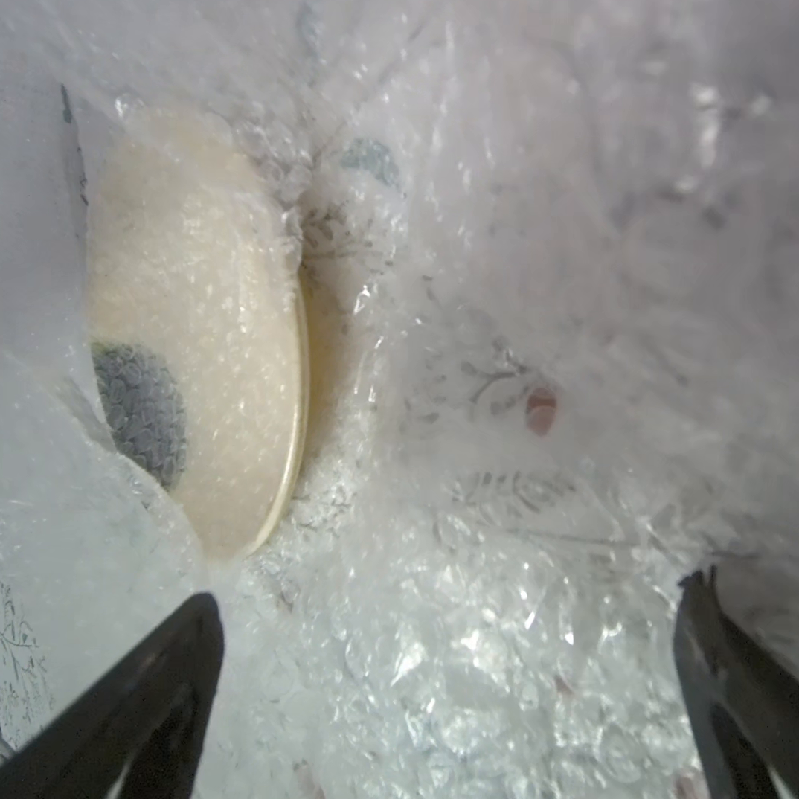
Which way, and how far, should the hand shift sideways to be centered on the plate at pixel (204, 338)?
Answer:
9.6cm left
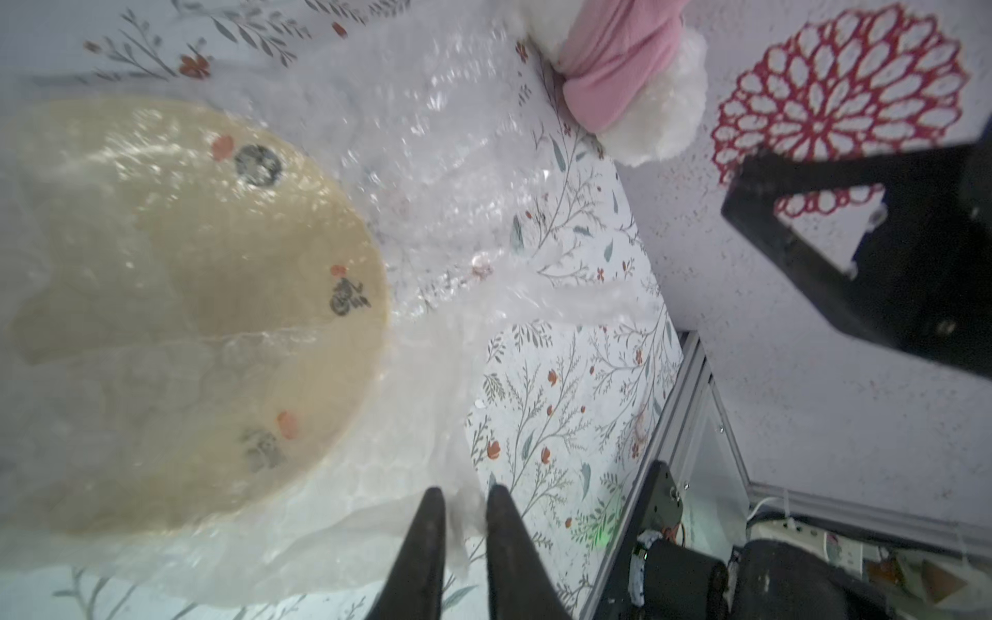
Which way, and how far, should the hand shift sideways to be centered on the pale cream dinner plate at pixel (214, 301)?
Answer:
10.5cm left
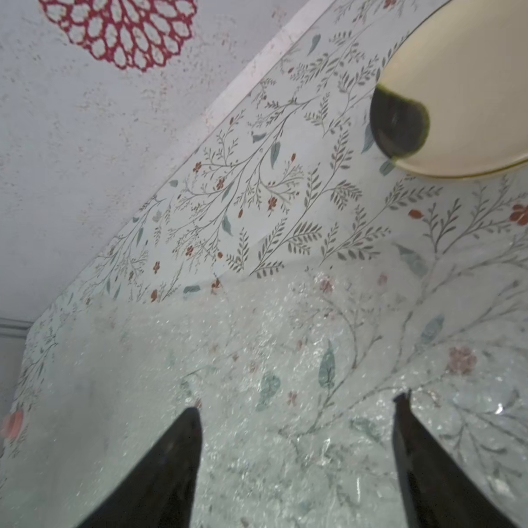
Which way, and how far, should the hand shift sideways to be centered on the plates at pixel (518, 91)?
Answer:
14.6cm right
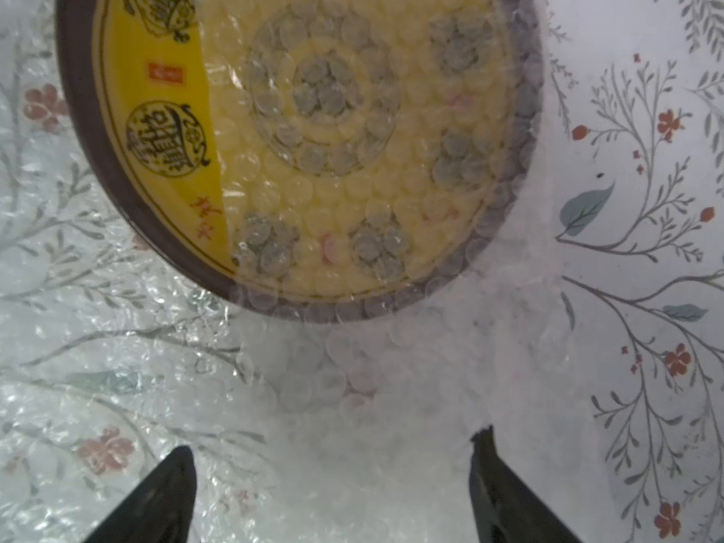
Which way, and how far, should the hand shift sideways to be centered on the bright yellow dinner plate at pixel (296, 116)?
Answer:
1.5cm left
